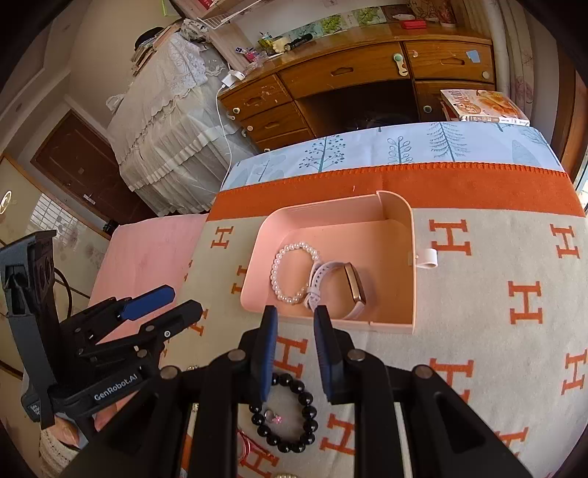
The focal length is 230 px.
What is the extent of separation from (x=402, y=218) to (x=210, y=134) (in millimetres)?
1103

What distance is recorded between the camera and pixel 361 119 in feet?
3.334

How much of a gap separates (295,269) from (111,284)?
4.271 feet

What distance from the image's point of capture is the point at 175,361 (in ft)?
1.012

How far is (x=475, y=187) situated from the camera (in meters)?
0.201

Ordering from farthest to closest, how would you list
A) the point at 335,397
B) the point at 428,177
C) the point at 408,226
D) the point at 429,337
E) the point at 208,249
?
1. the point at 208,249
2. the point at 428,177
3. the point at 408,226
4. the point at 429,337
5. the point at 335,397

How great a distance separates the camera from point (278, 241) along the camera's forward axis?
29.9 cm

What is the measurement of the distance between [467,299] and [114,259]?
1679 millimetres

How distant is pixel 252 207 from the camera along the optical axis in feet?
1.237

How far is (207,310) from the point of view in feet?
1.056

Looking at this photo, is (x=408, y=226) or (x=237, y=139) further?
(x=237, y=139)

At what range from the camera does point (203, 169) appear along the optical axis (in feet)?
4.149

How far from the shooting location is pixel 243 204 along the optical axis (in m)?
0.396

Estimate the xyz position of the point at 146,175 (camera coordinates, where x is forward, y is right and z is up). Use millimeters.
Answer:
(1407, -1162, 610)

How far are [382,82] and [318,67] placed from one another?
0.267 metres

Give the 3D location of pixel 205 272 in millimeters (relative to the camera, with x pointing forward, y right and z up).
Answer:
(364, -152, -32)

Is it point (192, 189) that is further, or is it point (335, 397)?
point (192, 189)

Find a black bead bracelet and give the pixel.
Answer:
(294, 415)
